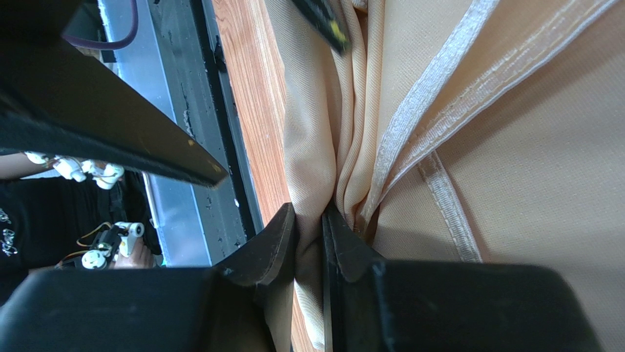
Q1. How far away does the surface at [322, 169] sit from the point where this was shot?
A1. 5.2 in.

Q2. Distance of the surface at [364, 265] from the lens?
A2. 3.0 in.

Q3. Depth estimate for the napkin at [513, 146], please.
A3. 3.4 in.

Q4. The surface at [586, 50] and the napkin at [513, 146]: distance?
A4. 1.0 in.

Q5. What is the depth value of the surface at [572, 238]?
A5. 3.1 in.

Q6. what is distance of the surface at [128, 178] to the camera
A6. 38.8 in.

